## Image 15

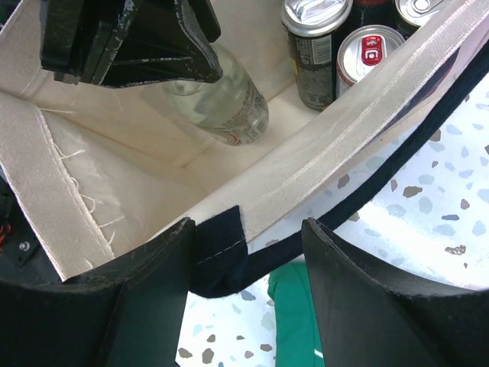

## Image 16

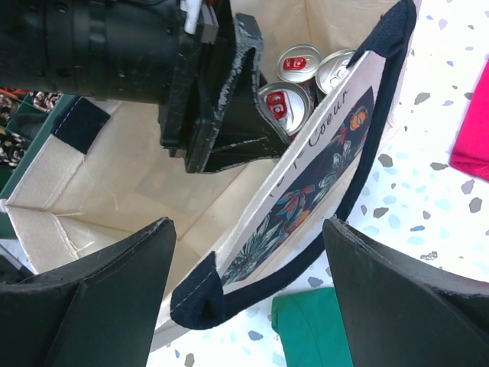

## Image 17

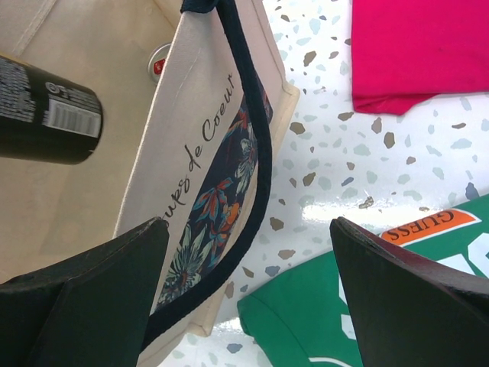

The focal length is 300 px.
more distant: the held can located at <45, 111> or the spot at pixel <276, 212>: The spot at pixel <276, 212>
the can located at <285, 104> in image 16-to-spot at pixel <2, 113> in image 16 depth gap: 32.6 centimeters
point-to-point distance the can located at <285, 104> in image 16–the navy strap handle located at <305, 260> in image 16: 13.0 centimeters
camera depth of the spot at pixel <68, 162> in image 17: 18.6 centimeters
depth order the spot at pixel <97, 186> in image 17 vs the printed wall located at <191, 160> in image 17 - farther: The spot at pixel <97, 186> in image 17
